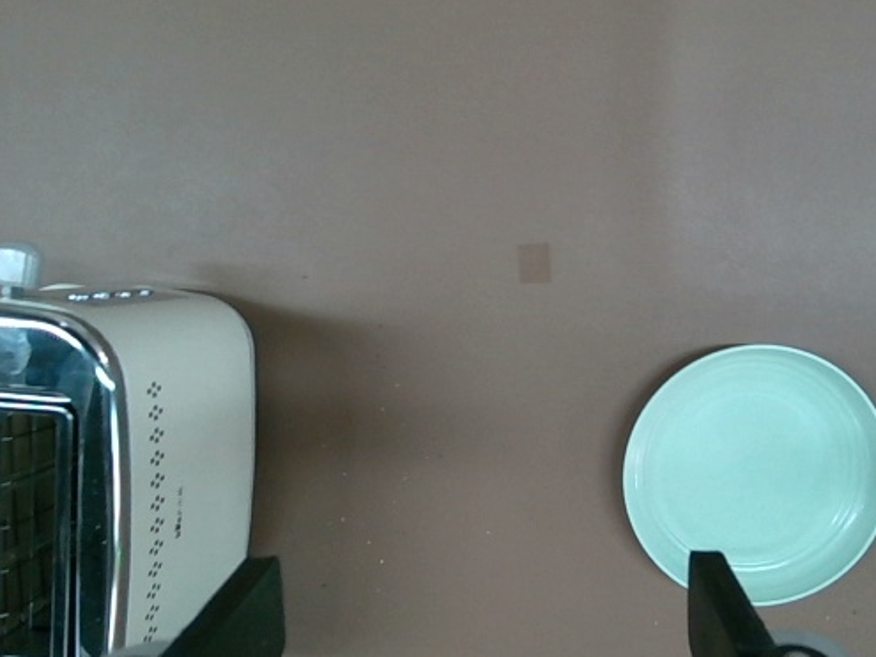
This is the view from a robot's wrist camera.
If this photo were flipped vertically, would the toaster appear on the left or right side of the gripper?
Left.

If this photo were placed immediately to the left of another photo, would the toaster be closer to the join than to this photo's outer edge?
No.

